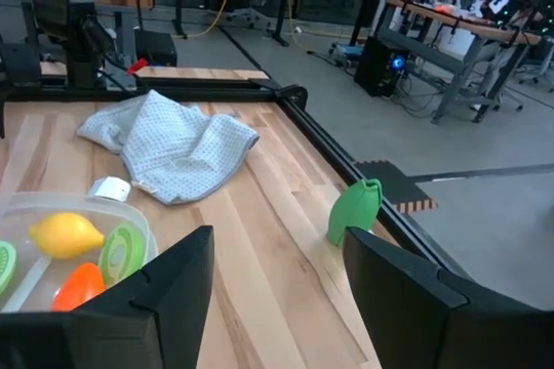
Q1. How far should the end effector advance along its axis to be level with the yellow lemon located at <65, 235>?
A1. 16.8 cm

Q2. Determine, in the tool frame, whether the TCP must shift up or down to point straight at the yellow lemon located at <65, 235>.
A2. down

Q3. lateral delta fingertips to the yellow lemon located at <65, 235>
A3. 18.2 cm left

